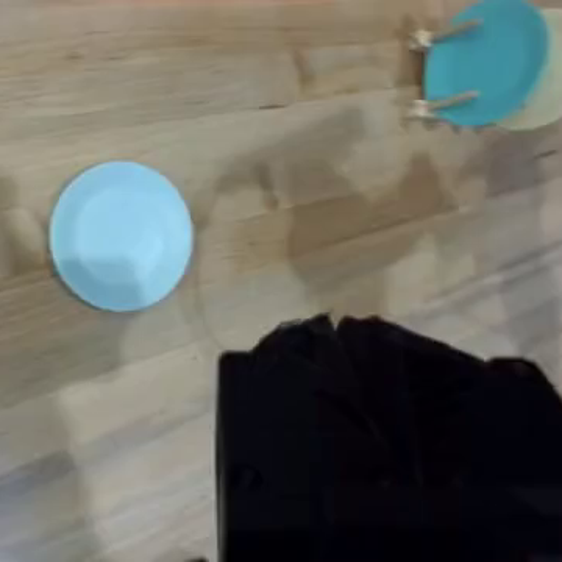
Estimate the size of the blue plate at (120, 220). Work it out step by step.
True size: about 11.5 cm
Opposite edges: (121, 161), (121, 311)
Apparent size = 311 - 161 = 150 px
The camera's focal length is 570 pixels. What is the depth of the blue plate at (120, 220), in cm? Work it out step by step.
Depth = focal length * true size / apparent size = 570 * 11.5 / 150 = 43.7 cm
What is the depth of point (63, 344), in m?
0.43
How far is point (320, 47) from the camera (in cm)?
52.4
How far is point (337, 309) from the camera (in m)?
0.55
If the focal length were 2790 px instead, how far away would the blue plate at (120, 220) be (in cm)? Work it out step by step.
Depth = focal length * true size / apparent size = 2790 * 11.5 / 150 = 213.9 cm
